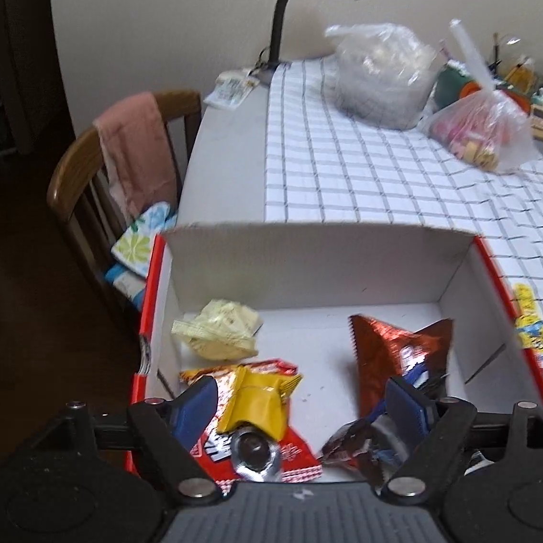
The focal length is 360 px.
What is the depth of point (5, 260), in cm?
125.1
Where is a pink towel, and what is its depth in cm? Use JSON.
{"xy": [132, 129], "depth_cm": 58.3}
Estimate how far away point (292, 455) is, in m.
0.24
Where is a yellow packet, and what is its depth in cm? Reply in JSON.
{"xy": [259, 395], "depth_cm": 24.3}
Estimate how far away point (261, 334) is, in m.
0.34
